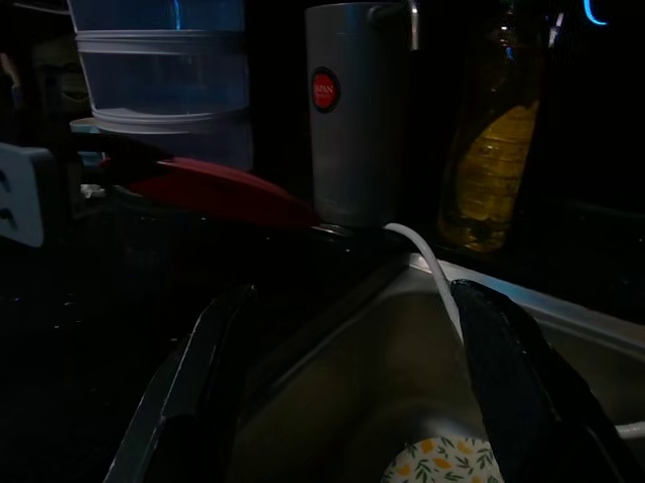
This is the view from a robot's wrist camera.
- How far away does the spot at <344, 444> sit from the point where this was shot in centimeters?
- 42 centimeters
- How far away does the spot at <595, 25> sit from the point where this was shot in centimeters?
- 39 centimeters
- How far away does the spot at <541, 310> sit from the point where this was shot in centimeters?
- 39 centimeters
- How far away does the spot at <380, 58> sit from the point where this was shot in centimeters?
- 40 centimeters
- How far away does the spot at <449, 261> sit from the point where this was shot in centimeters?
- 45 centimeters
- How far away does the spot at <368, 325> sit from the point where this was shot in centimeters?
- 40 centimeters
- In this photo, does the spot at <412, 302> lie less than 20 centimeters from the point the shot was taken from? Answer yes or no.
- no
